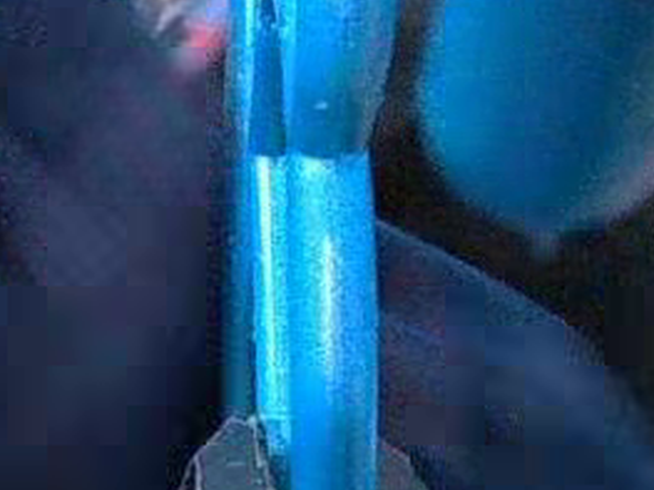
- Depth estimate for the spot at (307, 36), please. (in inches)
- It's roughly 2.9 inches from the lens.
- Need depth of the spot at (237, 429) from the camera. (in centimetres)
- I'd estimate 9.2 centimetres.
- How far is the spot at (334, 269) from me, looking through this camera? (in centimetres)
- The spot at (334, 269) sits about 7.3 centimetres away.
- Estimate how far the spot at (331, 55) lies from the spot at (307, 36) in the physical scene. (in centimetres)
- It comes to 0.3 centimetres.
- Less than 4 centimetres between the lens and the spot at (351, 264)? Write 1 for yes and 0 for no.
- 0
